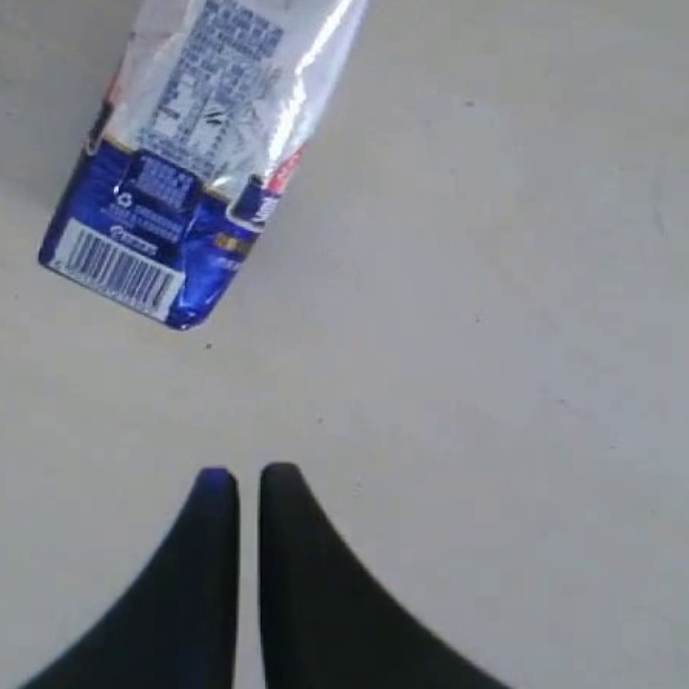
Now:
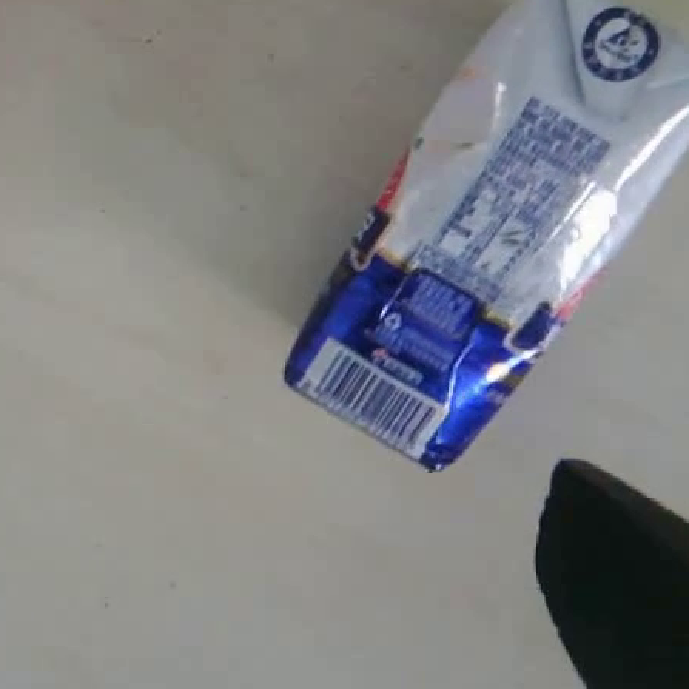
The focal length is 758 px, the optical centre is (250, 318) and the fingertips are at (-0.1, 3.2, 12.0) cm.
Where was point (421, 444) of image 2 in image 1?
[164, 307]
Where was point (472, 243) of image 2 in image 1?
[182, 125]
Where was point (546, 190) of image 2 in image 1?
[235, 73]
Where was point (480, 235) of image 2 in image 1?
[187, 116]
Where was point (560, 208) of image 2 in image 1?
[249, 90]
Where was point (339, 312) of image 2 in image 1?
[79, 194]
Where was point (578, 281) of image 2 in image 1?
[281, 156]
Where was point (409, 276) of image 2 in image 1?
[133, 158]
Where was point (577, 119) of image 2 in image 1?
[252, 8]
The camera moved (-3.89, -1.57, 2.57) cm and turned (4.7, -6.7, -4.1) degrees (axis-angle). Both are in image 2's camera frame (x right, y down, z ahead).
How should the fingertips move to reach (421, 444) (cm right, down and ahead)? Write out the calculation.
Match in image 1: (164, 307)
Lens distortion: small
Corrected for the turn = (164, 307) rotated by (-4.7, 6.7, 4.1) degrees = (252, 366)
Disparity in x = 252 − 421 = -169 px
Pixels from centre = 252 − 250 = 2 px
Depth = (focal length × move right − pixels from centre × move ahead) ÷ disparity = (758 × (-3.89) − 2 × 2.57) ÷ (-169) = (-2948.62 − 5.14) ÷ (-169) = -2953.76 ÷ (-169) = 17.5 cm
Right of the camera = (x − centre x) × depth ÷ focal length = (421 − 250) × 17.5 ÷ 758 = 3.9 cm
Down from the camera = (y − centre y) × depth ÷ focal length = (444 − 318) × 17.5 ÷ 758 = 2.9 cm
From the fingertips = (right, down, depth) − fingertips = (3.9, 2.9, 17.5) − (-0.1, 3.2, 12.0) = (4.0, -0.3, 5.5) cm
Between the fingers? no
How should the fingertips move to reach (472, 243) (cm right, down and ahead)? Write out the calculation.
Match in image 1: (182, 125)
Lens distortion: small
Corrected for the turn = (182, 125) rotated by (-4.7, 6.7, 4.1) degrees = (283, 189)
Disparity in x = 283 − 472 = -189 px
Pixels from centre = 283 − 250 = 33 px
Depth = (focal length × move right − pixels from centre × move ahead) ÷ disparity = (758 × (-3.89) − 33 × 2.57) ÷ (-189) = (-2948.62 − 84.81) ÷ (-189) = -3033.43 ÷ (-189) = 16.0 cm
Right of the camera = (x − centre x) × depth ÷ focal length = (472 − 250) × 16.0 ÷ 758 = 4.7 cm
Down from the camera = (y − centre y) × depth ÷ focal length = (243 − 318) × 16.0 ÷ 758 = -1.6 cm
From the fingertips = (right, down, depth) − fingertips = (4.7, -1.6, 16.0) − (-0.1, 3.2, 12.0) = (4.8, -4.8, 4.0) cm
Between the fingers? no
